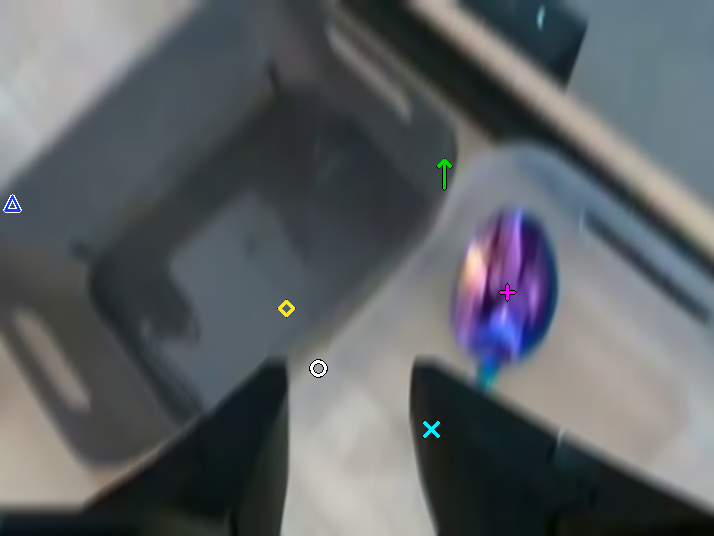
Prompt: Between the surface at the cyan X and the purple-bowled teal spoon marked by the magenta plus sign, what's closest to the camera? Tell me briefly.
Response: Closer: the surface at the cyan X

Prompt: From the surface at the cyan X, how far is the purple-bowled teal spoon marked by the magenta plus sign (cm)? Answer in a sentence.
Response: It comes to 17.0 centimeters.

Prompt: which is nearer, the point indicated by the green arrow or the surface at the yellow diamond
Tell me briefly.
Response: The point indicated by the green arrow, I think.

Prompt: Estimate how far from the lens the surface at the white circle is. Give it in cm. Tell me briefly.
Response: Close to 30.1 centimeters.

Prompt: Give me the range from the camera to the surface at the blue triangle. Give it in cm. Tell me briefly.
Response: Estimated at 26.7 centimeters.

